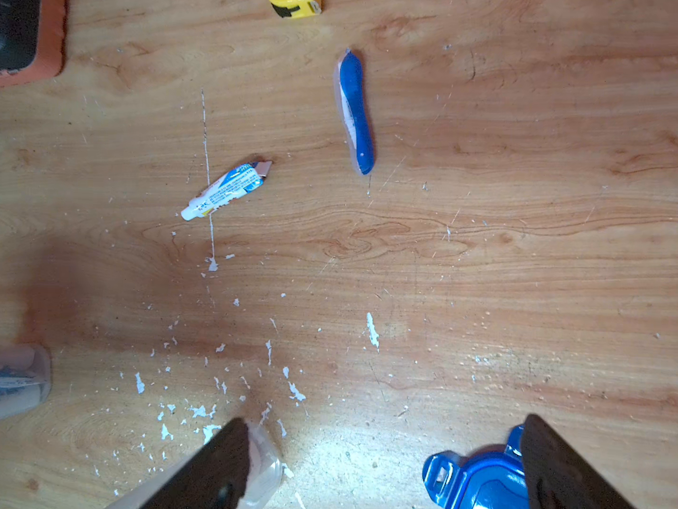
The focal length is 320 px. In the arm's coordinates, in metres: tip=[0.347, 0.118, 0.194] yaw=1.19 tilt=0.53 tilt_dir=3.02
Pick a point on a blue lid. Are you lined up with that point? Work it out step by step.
Blue lid: at (482, 495)
Spot straight below the gripper: (419, 327)
Error right in the image ~ 0.051 m
Error up in the image ~ -0.123 m
Image right, in the arm's axes = (cos(yaw), sin(yaw)) = (cos(1.19), sin(1.19)) = (0.372, 0.928)
Image up, in the arm's axes = (-sin(yaw), cos(yaw)) = (-0.928, 0.372)
Move = error right * image right + error up * image up = 0.051 * (0.372, 0.928) + (-0.123) * (-0.928, 0.372) = (0.133, 0.002) m
Target = tip + move = (0.347, 0.118) + (0.133, 0.002) = (0.480, 0.120) m
Length of the move = sqrt(0.133**2 + 0.002**2) = 0.133 m
Lined up (within 0.02 m)? 0.133 >= 0.02, so no
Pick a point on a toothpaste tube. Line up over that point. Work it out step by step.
Toothpaste tube: at (242, 179)
Spot straight below the gripper: (419, 327)
Error right in the image ~ -0.155 m
Error up in the image ~ 0.119 m
Image right, in the arm's axes = (cos(yaw), sin(yaw)) = (cos(1.19), sin(1.19)) = (0.372, 0.928)
Image up, in the arm's axes = (-sin(yaw), cos(yaw)) = (-0.928, 0.372)
Move = error right * image right + error up * image up = -0.155 * (0.372, 0.928) + 0.119 * (-0.928, 0.372) = (-0.168, -0.100) m
Target = tip + move = (0.347, 0.118) + (-0.168, -0.100) = (0.179, 0.018) m
Length of the move = sqrt((-0.168)**2 + (-0.100)**2) = 0.196 m
Lined up before the move (within 0.02 m)? 0.196 >= 0.02, so no
